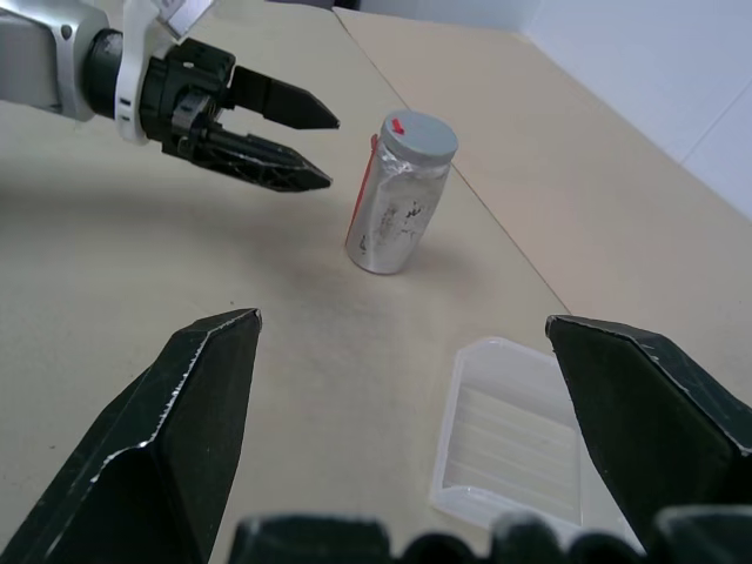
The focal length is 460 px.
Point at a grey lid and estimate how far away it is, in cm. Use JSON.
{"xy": [418, 138], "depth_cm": 29.0}
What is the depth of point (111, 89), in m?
0.252
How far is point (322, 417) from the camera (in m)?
0.261
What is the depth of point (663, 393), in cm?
6.7
